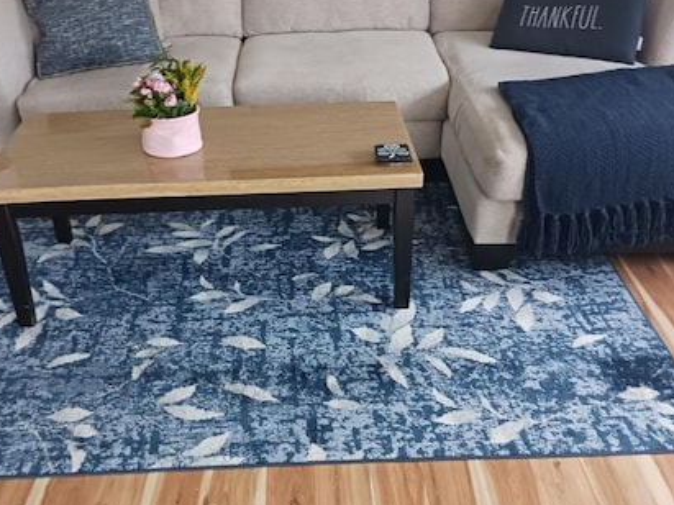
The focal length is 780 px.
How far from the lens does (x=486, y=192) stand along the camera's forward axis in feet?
7.67

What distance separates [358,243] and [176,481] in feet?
3.83

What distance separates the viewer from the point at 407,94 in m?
2.82

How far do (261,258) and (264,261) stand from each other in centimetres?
3

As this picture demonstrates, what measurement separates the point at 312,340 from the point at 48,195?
31.8 inches

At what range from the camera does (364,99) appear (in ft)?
9.20

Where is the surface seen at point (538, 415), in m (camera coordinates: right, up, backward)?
(0.50, -0.41, -1.91)

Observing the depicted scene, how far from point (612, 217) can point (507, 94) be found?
20.6 inches

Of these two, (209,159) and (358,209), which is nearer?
(209,159)

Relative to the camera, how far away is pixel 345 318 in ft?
7.46

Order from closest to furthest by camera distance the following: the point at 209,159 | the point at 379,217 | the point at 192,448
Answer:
the point at 192,448 < the point at 209,159 < the point at 379,217

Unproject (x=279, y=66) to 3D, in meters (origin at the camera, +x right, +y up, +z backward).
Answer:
(-0.21, 0.69, -2.93)

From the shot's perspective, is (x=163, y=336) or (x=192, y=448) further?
(x=163, y=336)

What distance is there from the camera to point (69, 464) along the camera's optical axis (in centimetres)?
178

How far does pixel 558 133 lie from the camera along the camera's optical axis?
227 centimetres

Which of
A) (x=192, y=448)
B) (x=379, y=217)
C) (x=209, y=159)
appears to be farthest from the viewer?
(x=379, y=217)

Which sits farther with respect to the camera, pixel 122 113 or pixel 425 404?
pixel 122 113

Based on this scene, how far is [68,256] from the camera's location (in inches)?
103

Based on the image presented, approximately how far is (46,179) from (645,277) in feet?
5.96

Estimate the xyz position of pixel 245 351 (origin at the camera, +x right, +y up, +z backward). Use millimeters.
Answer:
(-256, -277, -2144)

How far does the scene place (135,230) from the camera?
2.78 meters

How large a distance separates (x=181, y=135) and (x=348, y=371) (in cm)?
79

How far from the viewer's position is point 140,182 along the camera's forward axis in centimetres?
203
